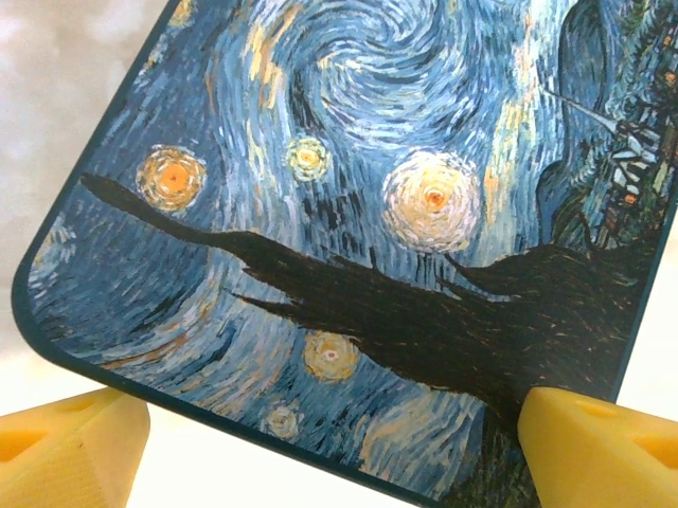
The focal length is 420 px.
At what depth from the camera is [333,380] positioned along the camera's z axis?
84 millimetres

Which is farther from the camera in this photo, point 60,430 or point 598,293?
point 598,293

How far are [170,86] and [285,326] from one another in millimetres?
51

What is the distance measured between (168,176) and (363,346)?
0.166 feet

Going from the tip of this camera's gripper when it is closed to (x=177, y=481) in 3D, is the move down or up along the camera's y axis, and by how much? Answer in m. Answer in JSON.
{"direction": "down", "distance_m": 0.044}

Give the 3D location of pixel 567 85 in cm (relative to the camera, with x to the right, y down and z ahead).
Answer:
(5.6, -4.1, 9.7)

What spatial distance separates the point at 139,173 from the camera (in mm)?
77

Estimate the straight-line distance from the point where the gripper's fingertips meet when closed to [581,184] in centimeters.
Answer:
7.7

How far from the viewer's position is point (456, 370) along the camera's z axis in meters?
0.09

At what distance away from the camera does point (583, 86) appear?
0.322ft

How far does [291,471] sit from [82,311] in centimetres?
10.4

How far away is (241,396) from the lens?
8.1 cm

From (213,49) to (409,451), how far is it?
0.09 m

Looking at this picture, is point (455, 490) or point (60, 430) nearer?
point (60, 430)

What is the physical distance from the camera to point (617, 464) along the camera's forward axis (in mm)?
64

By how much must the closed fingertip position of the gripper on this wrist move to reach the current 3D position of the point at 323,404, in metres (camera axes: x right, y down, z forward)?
(-0.002, -0.005, -0.011)

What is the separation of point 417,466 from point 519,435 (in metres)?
0.03

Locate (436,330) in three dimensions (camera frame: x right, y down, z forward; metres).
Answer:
(0.022, 0.015, 0.088)

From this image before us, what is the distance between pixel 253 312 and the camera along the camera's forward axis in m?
0.08

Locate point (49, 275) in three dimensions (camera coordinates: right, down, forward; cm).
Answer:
(-5.6, 0.4, 8.2)

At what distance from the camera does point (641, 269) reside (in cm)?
9.7

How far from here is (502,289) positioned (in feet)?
0.30

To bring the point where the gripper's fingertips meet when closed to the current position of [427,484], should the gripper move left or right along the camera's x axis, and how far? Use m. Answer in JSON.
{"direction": "right", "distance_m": 0.020}
